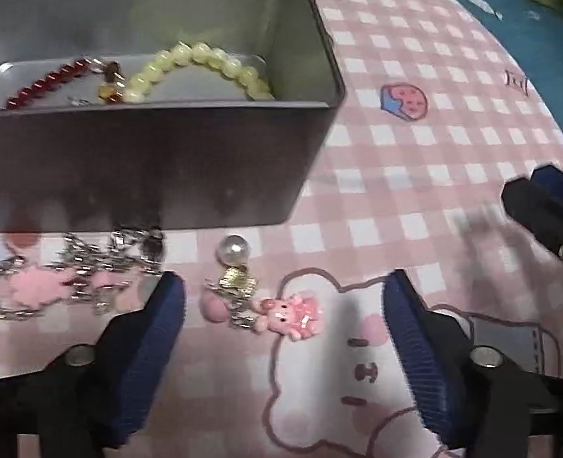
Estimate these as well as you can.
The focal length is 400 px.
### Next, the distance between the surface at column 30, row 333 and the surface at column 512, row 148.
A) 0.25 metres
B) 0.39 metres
A) 0.25 metres

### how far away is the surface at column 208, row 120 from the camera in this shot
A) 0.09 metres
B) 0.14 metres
A) 0.09 metres

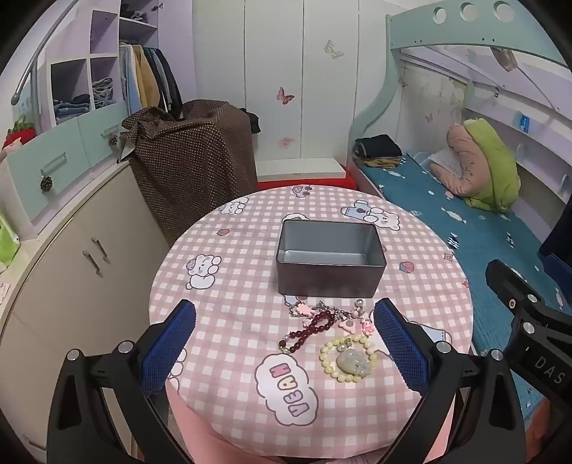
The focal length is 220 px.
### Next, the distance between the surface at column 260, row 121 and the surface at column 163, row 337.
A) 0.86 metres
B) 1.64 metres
B) 1.64 metres

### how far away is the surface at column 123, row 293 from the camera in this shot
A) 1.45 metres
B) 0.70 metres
B) 0.70 metres

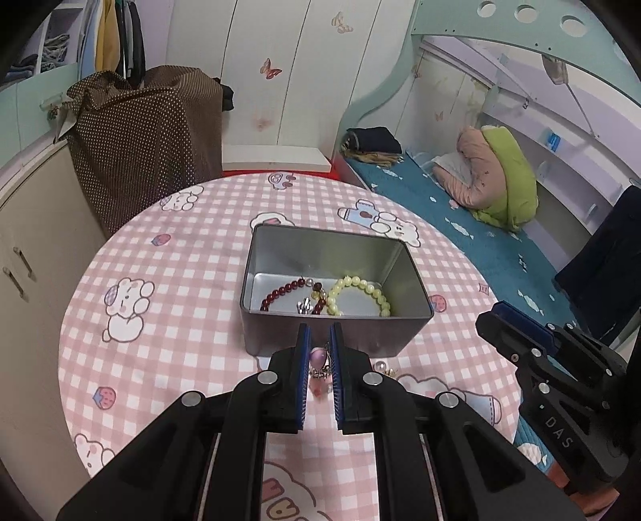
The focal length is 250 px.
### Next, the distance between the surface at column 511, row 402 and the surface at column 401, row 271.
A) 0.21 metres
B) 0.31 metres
A) 0.21 metres

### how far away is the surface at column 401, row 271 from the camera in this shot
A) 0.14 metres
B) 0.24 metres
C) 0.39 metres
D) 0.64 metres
B) 0.24 metres

